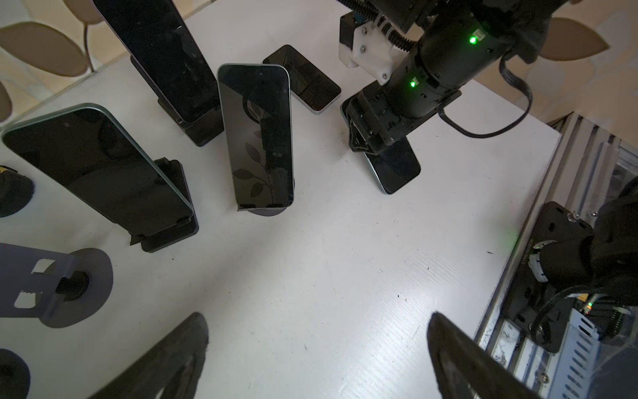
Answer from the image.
**Question:** Report the 3D vector pointing from the gripper's fingertips to the phone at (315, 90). Axes: x forward, y left, z up. Units: millimetres.
**Answer:** (303, 4, 231)

